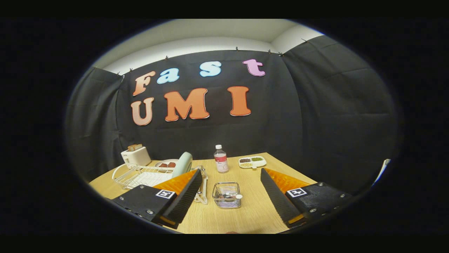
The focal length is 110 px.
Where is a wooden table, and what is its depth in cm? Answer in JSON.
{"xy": [252, 214], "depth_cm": 25.4}
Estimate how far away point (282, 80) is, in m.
0.787
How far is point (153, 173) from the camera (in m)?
0.548
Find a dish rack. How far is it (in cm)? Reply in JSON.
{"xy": [140, 175], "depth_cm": 49.0}
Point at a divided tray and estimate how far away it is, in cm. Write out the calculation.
Pixel: (252, 162)
Edge pixels: (238, 164), (266, 161)
Size in pixels = √((266 − 238)² + (164 − 161)²) = 28 px
Physical size ≈ 16.7 cm
Depth = focal length × physical size / size in pixels = 110 × 16.7 / 28 = 65.6 cm
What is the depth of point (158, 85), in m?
0.786
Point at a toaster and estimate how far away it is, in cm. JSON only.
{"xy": [135, 156], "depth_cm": 56.0}
